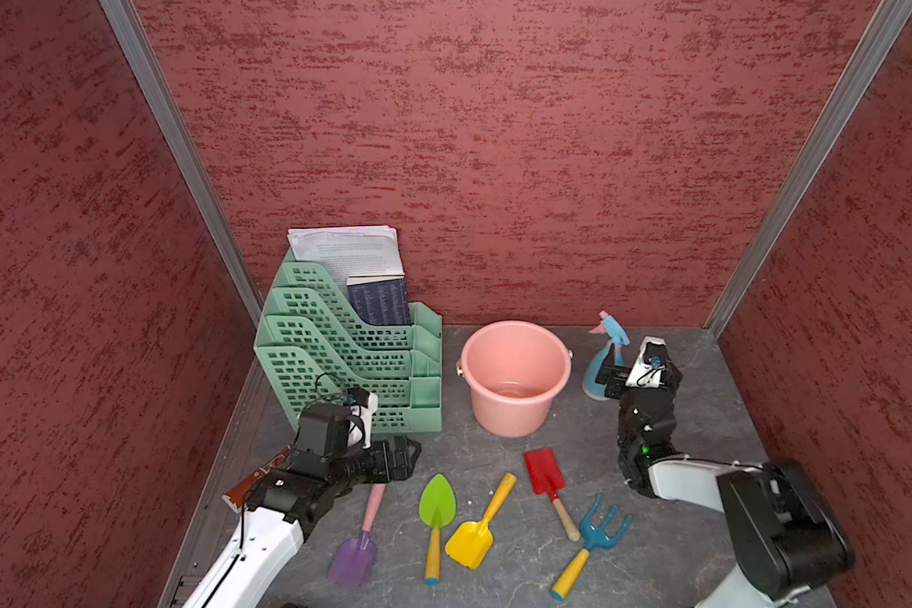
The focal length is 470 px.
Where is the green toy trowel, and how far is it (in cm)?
(437, 499), 92.7 cm
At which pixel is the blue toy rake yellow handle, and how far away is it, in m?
(595, 539), 0.894 m
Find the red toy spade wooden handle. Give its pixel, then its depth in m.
(548, 477), 0.962 m
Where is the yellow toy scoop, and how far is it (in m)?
(469, 544), 0.869 m
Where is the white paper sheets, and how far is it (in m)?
(363, 252), 1.030 m
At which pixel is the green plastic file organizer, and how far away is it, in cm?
(309, 345), 92.2 cm
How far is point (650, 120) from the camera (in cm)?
85.6
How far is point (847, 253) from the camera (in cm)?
83.6
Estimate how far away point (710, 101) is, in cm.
83.4
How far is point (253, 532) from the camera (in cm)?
50.8
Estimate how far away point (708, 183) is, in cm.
95.9
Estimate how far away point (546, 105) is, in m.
0.84
